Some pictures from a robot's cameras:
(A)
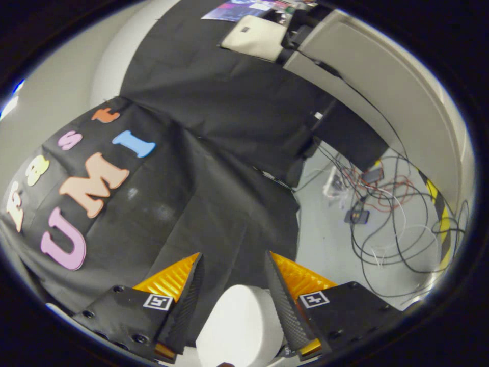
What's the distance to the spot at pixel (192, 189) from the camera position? The camera is separated from the spot at pixel (192, 189) by 90.2 centimetres.
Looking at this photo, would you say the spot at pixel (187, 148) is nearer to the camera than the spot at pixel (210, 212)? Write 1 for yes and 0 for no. 0
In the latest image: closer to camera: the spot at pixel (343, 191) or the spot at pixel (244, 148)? Of the spot at pixel (343, 191) and the spot at pixel (244, 148), the lower depth value goes to the spot at pixel (343, 191).
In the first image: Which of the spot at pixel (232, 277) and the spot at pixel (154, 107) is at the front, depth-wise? Of the spot at pixel (154, 107) and the spot at pixel (232, 277), the one nearer the lens is the spot at pixel (232, 277).
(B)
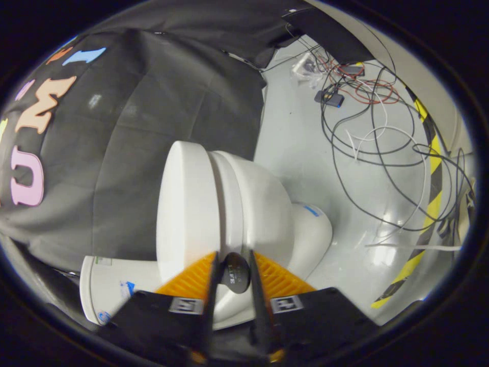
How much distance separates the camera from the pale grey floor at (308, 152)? The distance between the camera and the pale grey floor at (308, 152) comes out to 56.1 centimetres.
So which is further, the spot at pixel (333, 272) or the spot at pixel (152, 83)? Of the spot at pixel (333, 272) and the spot at pixel (152, 83), the camera is farther from the spot at pixel (152, 83).
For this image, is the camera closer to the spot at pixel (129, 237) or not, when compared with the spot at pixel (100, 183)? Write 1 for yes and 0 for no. 0
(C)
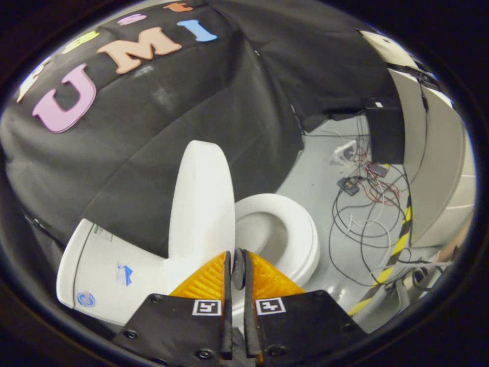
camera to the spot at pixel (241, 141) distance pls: From the lens, the spot at pixel (241, 141) is about 85.4 centimetres away.
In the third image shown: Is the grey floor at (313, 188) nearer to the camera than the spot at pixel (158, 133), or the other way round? When the spot at pixel (158, 133) and the grey floor at (313, 188) are compared by distance to the camera, the closer is the spot at pixel (158, 133).
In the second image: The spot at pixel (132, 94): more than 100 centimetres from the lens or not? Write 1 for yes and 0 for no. 0
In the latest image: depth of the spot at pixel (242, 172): From the lens, the spot at pixel (242, 172) is about 88.6 centimetres away.
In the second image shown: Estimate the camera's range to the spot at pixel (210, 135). The spot at pixel (210, 135) sits 75.4 centimetres from the camera.
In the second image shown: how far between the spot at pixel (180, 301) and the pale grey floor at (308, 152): The distance from the spot at pixel (180, 301) to the pale grey floor at (308, 152) is 59.9 centimetres.
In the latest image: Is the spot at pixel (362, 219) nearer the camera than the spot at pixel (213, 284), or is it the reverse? Looking at the spot at pixel (362, 219) and the spot at pixel (213, 284), the camera sits closer to the spot at pixel (213, 284).
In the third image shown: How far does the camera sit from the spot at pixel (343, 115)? The distance between the lens and the spot at pixel (343, 115) is 103.1 centimetres.
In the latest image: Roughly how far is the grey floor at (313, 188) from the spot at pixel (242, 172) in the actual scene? The grey floor at (313, 188) and the spot at pixel (242, 172) are 40.5 centimetres apart.
